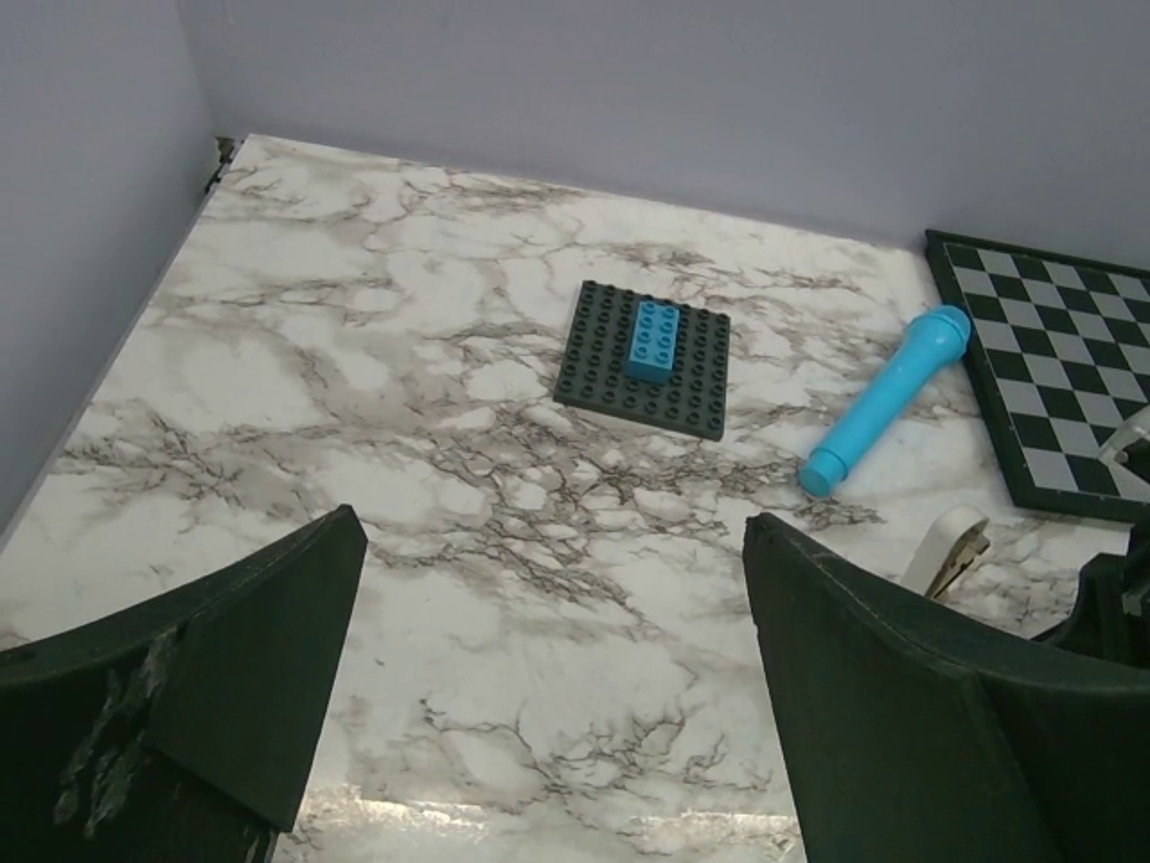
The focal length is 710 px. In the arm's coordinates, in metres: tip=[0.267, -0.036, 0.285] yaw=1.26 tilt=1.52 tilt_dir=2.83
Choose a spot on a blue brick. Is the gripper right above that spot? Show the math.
Blue brick: at (651, 338)
Going straight down, the gripper lands at: (479, 788)
Error right in the picture ≈ 0.100 m
Error up in the picture ≈ 0.306 m
Picture right, in the arm's axes = (cos(yaw), sin(yaw)) = (cos(1.26), sin(1.26)) = (0.306, 0.952)
Picture up, in the arm's axes = (-sin(yaw), cos(yaw)) = (-0.952, 0.306)
Move = error right * picture right + error up * picture up = 0.100 * (0.306, 0.952) + 0.306 * (-0.952, 0.306) = (-0.261, 0.189) m
Target = tip + move = (0.267, -0.036) + (-0.261, 0.189) = (0.006, 0.153) m
Distance to move = sqrt((-0.261)^2 + 0.189^2) = 0.322 m
Lined up (within 0.02 m)? 0.322 >= 0.02, so no
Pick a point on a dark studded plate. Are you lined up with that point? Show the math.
Dark studded plate: at (602, 378)
Going straight down, the gripper lands at: (479, 788)
Error right in the picture ≈ 0.066 m
Error up in the picture ≈ 0.281 m
Picture right, in the arm's axes = (cos(yaw), sin(yaw)) = (cos(1.26), sin(1.26)) = (0.306, 0.952)
Picture up, in the arm's axes = (-sin(yaw), cos(yaw)) = (-0.952, 0.306)
Move = error right * picture right + error up * picture up = 0.066 * (0.306, 0.952) + 0.281 * (-0.952, 0.306) = (-0.247, 0.149) m
Target = tip + move = (0.267, -0.036) + (-0.247, 0.149) = (0.020, 0.113) m
Distance to move = sqrt((-0.247)^2 + 0.149^2) = 0.288 m
Lined up (within 0.02 m)? 0.288 >= 0.02, so no
